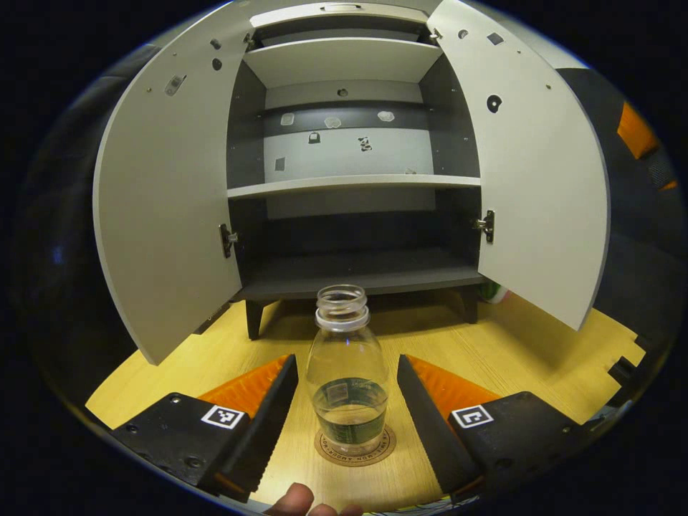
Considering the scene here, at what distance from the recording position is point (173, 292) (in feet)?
0.68

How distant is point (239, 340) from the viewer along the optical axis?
0.42m

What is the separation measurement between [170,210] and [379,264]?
0.40 m

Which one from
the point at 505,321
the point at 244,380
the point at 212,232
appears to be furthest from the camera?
the point at 505,321

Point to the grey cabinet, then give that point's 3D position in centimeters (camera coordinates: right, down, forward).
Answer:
(348, 185), at (0.7, -13.5, 35.7)

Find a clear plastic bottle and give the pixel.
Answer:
[348,373]

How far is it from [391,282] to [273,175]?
1.526ft

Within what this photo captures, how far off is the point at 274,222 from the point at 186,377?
474mm

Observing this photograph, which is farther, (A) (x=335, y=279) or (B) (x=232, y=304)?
(B) (x=232, y=304)

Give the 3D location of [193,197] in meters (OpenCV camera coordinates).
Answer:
(-0.201, -0.093, 0.249)

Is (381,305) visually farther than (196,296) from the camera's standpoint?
Yes

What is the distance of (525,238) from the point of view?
9.88 inches

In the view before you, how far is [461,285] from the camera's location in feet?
1.23

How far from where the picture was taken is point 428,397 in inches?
3.41

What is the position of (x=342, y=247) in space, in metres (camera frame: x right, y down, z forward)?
(-0.003, -0.032, 0.616)

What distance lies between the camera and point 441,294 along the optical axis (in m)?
0.57

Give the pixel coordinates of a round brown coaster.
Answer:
(355, 453)

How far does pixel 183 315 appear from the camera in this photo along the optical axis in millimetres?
218

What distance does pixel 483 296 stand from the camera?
1.594ft

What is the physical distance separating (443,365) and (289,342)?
0.971 ft
